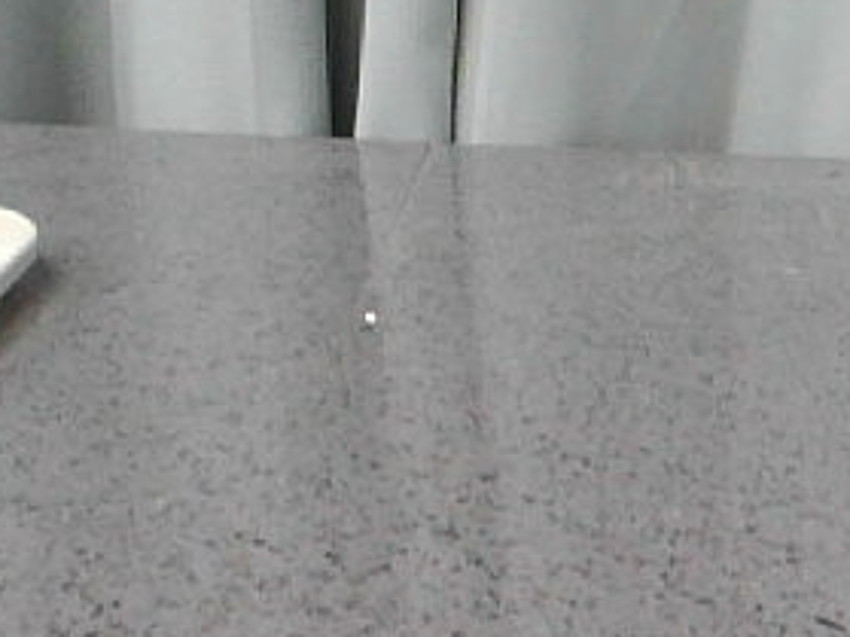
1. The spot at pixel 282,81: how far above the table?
About 2.1 cm.
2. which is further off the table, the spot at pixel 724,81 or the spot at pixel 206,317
The spot at pixel 724,81.
